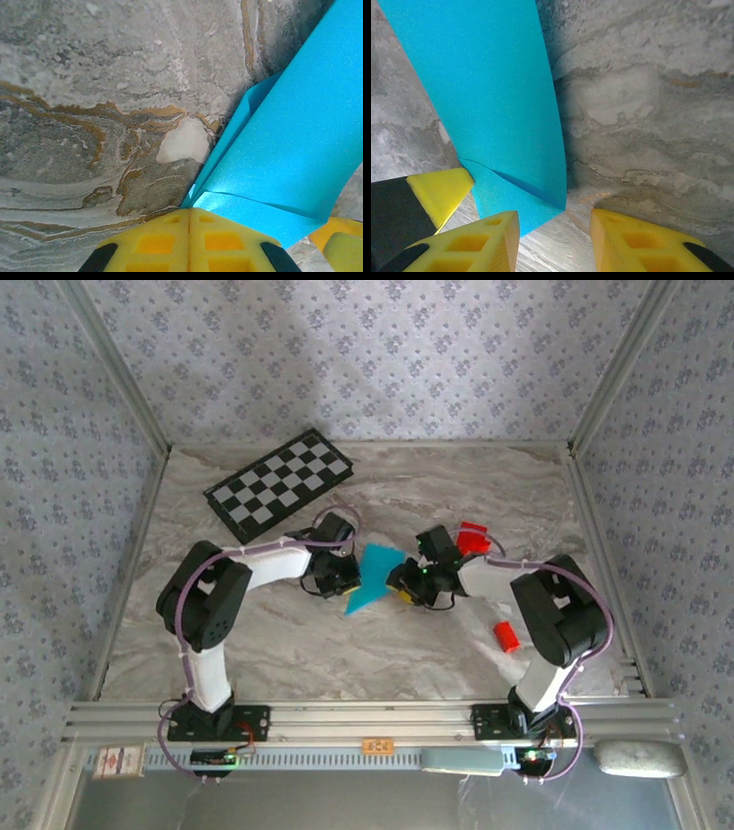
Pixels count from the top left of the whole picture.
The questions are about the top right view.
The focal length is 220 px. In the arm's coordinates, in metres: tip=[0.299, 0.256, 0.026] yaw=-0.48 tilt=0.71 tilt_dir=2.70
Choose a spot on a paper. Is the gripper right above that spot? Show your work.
Paper: pixel (496, 96)
Going straight down, the gripper lands at: (567, 208)
Offset right in the picture ~ -0.038 m
Offset up in the picture ~ 0.045 m
Picture right, in the arm's axes = (cos(yaw), sin(yaw)) = (cos(-0.48), sin(-0.48)) = (0.887, -0.462)
Picture up, in the arm's axes = (-sin(yaw), cos(yaw)) = (0.462, 0.887)
Move = offset right * picture right + offset up * picture up = -0.038 * (0.887, -0.462) + 0.045 * (0.462, 0.887) = (-0.013, 0.057) m
Goal = tip + move = (0.299, 0.256) + (-0.013, 0.057) = (0.286, 0.313) m
Length of the move = sqrt((-0.013)**2 + 0.057**2) = 0.058 m
Lined up (within 0.02 m)? 0.058 >= 0.02, so no
